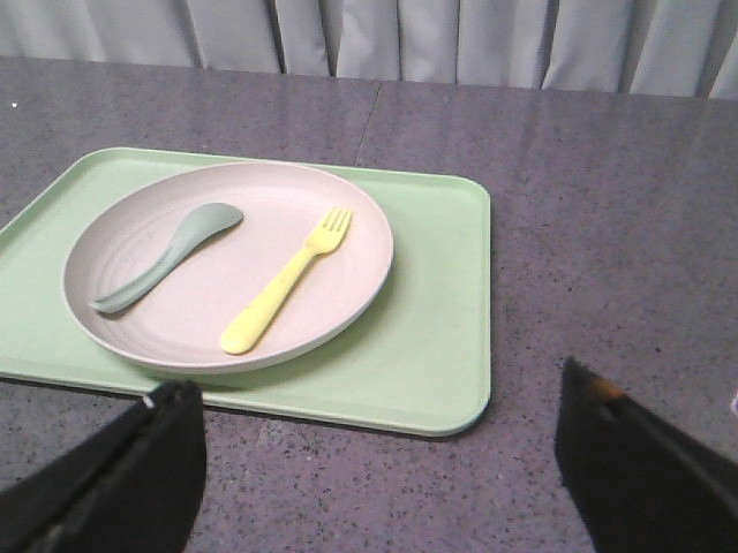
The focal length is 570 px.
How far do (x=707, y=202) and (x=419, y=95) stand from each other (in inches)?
12.76

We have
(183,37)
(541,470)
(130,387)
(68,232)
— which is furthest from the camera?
(183,37)

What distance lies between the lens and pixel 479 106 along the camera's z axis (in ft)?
2.11

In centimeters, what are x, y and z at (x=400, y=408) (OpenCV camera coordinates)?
(2.1, 8.5, 33.1)

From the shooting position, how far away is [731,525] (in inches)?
2.49

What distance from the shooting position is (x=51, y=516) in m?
0.07

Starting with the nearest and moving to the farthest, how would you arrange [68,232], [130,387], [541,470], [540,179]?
[541,470] → [130,387] → [68,232] → [540,179]

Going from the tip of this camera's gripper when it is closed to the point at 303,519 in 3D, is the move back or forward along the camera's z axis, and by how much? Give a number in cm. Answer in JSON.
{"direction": "forward", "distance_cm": 16.8}

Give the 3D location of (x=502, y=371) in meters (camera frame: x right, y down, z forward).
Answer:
(0.085, 0.067, 0.353)

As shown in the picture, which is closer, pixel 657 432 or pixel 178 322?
pixel 657 432

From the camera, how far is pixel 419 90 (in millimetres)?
677

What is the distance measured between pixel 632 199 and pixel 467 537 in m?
0.34

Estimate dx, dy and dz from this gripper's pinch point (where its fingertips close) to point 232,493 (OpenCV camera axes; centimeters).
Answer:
(-7.1, 8.7, 17.8)

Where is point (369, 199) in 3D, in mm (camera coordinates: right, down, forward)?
(3, -50, 446)

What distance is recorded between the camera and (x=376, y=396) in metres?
0.34

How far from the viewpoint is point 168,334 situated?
0.38 metres

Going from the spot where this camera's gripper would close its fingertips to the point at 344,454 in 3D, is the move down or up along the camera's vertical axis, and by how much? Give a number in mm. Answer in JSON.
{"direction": "down", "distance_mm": 72}

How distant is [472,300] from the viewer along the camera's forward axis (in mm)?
399

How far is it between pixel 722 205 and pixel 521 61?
0.28 m

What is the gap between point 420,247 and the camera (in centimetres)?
44.6

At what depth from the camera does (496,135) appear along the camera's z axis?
0.59 meters

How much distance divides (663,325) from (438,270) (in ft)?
0.51

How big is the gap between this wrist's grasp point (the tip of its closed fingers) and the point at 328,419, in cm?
21.4

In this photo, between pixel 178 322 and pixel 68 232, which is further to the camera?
pixel 68 232

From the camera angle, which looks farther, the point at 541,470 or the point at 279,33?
the point at 279,33

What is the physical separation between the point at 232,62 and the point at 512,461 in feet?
2.01

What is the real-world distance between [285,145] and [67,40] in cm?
38.7
